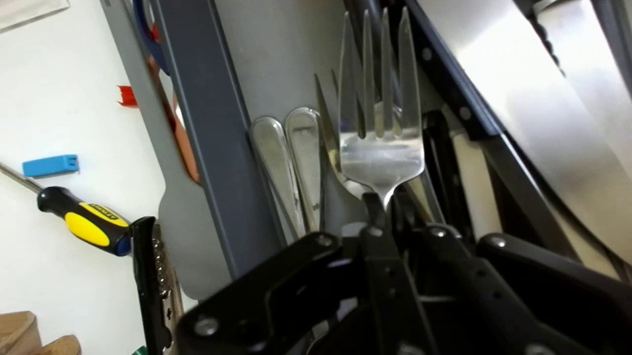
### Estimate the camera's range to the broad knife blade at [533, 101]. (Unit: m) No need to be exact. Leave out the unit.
0.18

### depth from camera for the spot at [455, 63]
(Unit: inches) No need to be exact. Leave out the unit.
8

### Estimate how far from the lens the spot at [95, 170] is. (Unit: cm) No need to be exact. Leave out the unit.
31

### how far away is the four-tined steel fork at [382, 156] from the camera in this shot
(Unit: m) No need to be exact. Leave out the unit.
0.17

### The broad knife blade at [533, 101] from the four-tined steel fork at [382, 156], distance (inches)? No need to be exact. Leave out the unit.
3

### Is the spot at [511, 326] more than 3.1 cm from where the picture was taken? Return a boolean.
true

